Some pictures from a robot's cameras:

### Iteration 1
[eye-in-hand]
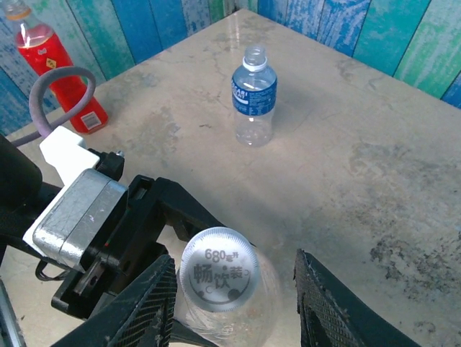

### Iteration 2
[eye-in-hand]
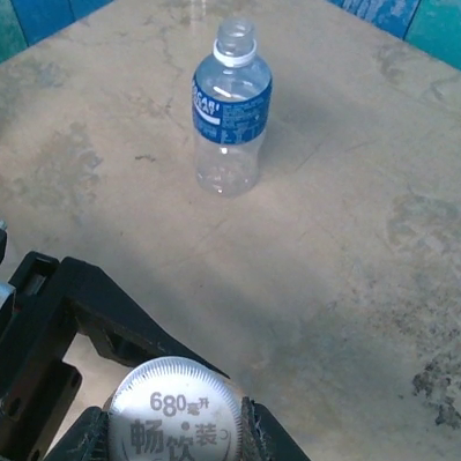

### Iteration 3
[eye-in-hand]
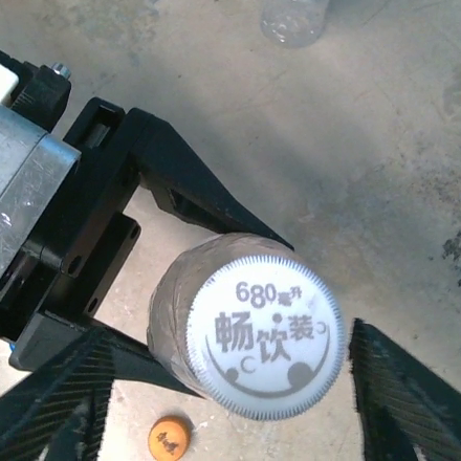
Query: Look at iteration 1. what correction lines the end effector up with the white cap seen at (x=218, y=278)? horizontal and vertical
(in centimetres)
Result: Left by 0.6 cm; down by 0.3 cm.

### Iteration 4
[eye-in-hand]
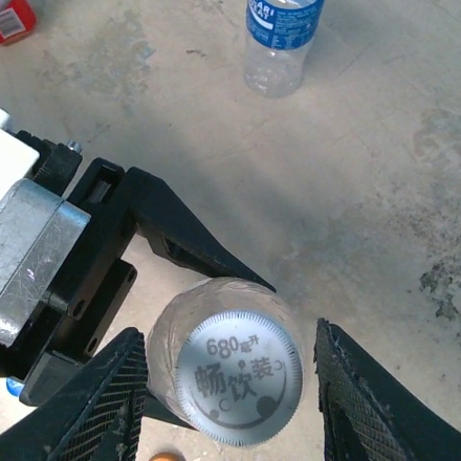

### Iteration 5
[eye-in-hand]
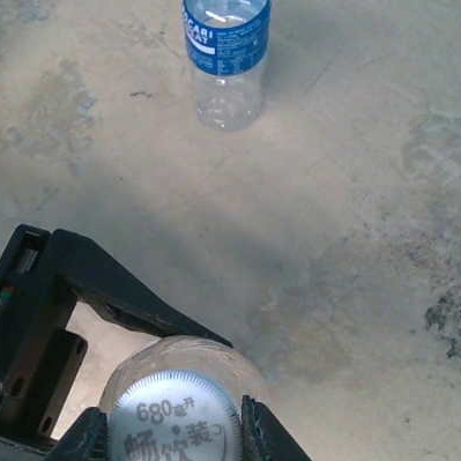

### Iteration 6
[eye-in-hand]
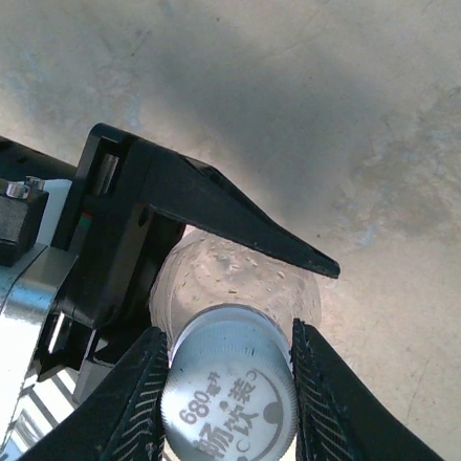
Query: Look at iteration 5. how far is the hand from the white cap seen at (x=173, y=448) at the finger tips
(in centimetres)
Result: 0.4 cm.
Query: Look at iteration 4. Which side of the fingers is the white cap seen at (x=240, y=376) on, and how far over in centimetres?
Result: Right by 0.2 cm.
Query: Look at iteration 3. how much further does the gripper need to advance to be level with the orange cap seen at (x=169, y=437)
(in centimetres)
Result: 11.4 cm.
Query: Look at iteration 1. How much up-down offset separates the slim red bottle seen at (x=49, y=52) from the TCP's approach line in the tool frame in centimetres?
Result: Up by 4.0 cm.
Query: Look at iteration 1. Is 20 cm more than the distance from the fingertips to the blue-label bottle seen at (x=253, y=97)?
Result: No.
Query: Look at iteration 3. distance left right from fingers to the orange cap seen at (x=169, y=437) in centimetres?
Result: Left by 4.3 cm.
